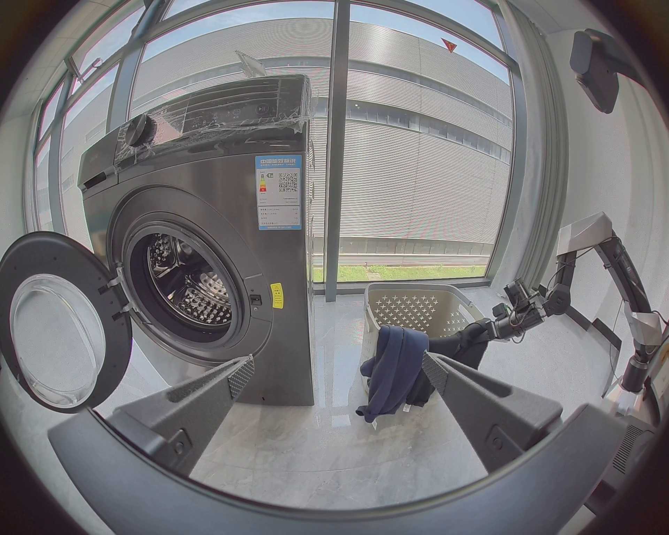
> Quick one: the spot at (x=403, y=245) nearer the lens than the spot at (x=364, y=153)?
no
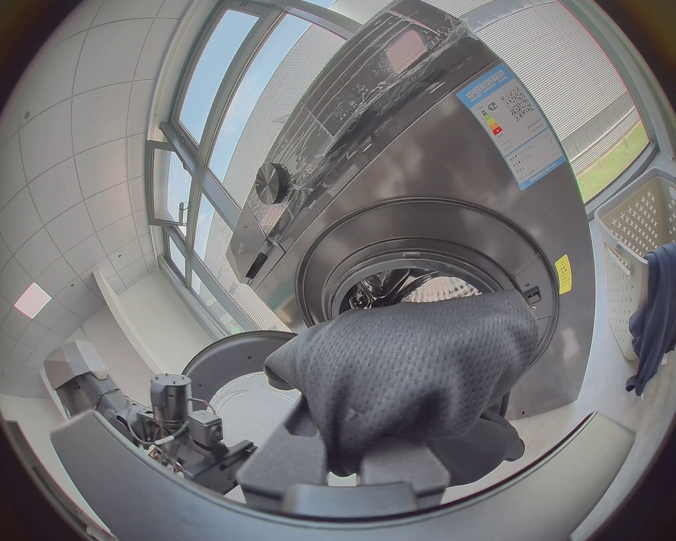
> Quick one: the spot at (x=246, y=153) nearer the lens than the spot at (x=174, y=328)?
yes
